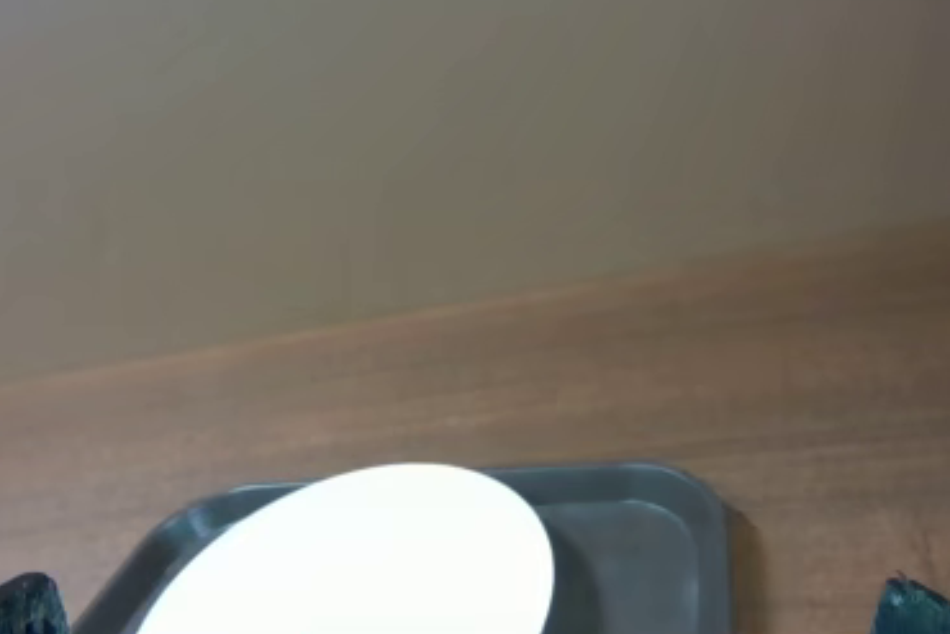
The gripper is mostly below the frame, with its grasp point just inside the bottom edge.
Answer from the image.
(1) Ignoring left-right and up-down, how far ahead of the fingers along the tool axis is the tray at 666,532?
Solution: 219 millimetres.
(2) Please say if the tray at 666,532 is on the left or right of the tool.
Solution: Right.
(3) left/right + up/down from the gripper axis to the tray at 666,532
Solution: Right: 85 millimetres, down: 168 millimetres.
